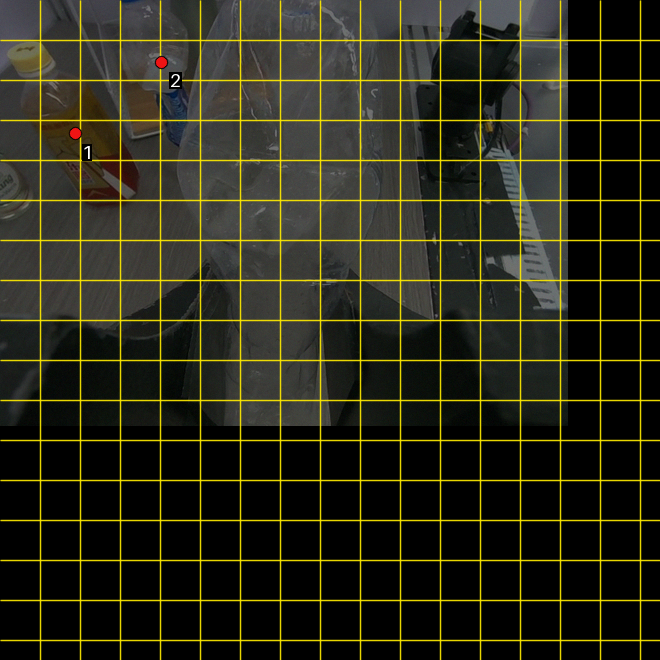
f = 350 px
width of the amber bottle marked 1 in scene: 6 cm
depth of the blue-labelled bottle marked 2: 33 cm
